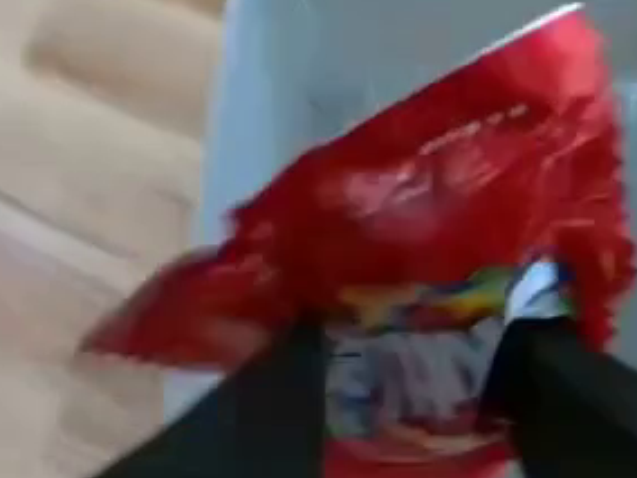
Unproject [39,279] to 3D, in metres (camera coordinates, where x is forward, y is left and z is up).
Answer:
(0.256, 0.096, -0.014)

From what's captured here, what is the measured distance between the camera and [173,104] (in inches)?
10.13

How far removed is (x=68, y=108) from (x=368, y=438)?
20.5cm

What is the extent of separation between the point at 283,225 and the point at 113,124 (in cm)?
18.4

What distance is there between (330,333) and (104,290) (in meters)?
0.170

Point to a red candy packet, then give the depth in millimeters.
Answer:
(400, 263), 90 millimeters

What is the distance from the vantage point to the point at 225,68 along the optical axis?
0.543ft

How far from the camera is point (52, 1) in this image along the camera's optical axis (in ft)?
0.897

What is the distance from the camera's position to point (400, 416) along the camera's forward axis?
0.321 feet

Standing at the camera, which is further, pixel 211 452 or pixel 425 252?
pixel 425 252

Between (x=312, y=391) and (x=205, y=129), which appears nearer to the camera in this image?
(x=312, y=391)

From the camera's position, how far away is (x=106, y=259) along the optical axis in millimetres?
253

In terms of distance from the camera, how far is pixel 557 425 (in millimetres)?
82

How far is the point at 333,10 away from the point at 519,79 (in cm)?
12.6

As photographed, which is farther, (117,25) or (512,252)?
(117,25)

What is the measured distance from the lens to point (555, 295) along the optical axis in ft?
0.304

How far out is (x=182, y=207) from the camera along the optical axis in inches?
9.86

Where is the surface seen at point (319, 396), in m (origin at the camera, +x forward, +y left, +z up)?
(0.088, 0.000, -0.019)
